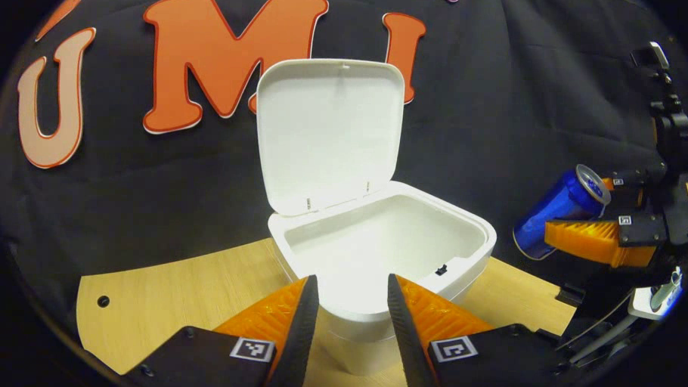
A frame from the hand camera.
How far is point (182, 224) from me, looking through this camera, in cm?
46.8

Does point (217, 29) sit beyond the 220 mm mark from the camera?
yes

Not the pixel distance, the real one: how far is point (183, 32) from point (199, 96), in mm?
153

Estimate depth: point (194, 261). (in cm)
51.1

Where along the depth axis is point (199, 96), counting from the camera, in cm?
35.7

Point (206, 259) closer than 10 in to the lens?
no

